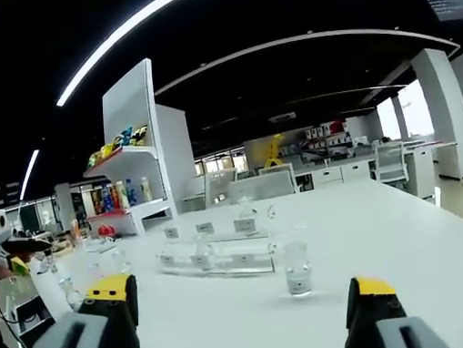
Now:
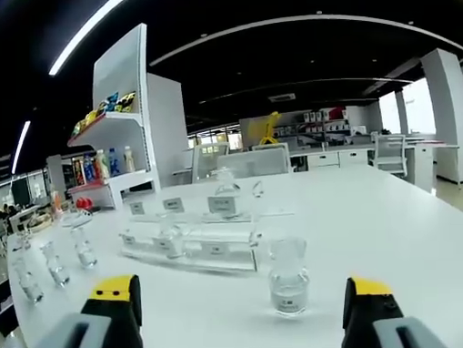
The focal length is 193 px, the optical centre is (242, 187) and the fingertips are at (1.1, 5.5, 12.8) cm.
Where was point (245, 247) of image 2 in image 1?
[265, 255]
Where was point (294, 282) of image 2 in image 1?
[302, 272]
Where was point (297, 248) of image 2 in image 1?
[300, 247]
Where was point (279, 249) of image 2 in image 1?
[287, 249]
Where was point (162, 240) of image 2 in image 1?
[198, 257]
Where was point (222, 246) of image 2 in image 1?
[248, 256]
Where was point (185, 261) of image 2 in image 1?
[217, 270]
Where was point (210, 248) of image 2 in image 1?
[239, 259]
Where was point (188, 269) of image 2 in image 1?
[220, 276]
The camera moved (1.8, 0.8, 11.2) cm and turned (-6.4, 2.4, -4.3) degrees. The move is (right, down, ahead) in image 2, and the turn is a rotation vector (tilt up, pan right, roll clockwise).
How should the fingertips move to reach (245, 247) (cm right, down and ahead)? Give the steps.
Match in image 1: (265, 255)
Lens distortion: too large to triangulate
Depth ≈ 28.6 cm
Right of the camera ≈ 0.3 cm
Down from the camera ≈ 9.1 cm
Offset = (right, down, depth) − fingertips = (0.3, 9.1, 28.6) − (1.1, 5.5, 12.8) = (-0.8, 3.6, 15.8) cm
Between the fingers? no
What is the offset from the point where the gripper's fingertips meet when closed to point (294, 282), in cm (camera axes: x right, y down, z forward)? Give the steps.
Match in image 1: (302, 272)
Lens distortion: significant, but it mostly cancels in the depth
Corrected for the turn = (302, 272) rotated by (6.4, -2.4, 4.3) degrees = (286, 250)
Parallax in y = 250 − 282 = -32 px
Pixels from centre = 250 − 187 = 63 px
Depth = (focal length × move down − pixels from centre × move ahead) ÷ parallax = (193 × 0.8 − 63 × 11.2) ÷ (-32) = (154.4 − 705.6) ÷ (-32) = -551.2 ÷ (-32) = 17.2 cm
Right of the camera ≈ 5.2 cm
Down from the camera ≈ 9.6 cm
Offset = (right, down, depth) − fingertips = (5.2, 9.6, 17.2) − (1.1, 5.5, 12.8) = (4.1, 4.1, 4.4) cm
Between the fingers? no
